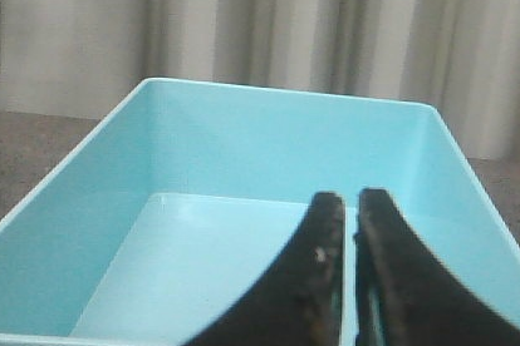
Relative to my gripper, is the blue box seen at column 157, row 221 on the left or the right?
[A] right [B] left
[B]

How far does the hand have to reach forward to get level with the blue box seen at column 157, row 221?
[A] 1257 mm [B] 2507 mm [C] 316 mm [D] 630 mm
[C]

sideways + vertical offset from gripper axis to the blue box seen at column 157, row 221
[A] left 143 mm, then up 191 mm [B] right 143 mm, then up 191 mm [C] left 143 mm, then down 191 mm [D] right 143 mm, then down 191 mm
[C]

